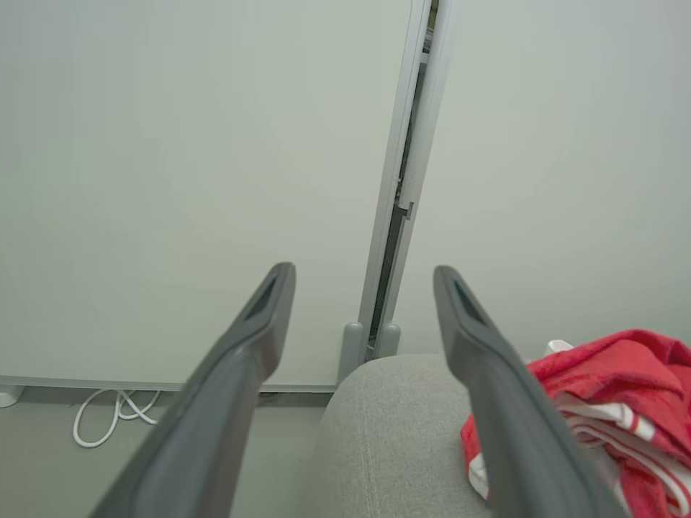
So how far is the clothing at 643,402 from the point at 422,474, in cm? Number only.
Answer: 17.9
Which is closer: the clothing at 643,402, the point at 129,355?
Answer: clothing at 643,402
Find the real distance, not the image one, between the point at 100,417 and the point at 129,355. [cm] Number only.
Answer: 15.8
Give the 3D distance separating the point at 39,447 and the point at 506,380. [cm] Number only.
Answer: 89.1
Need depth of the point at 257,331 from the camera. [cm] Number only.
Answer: 8.4
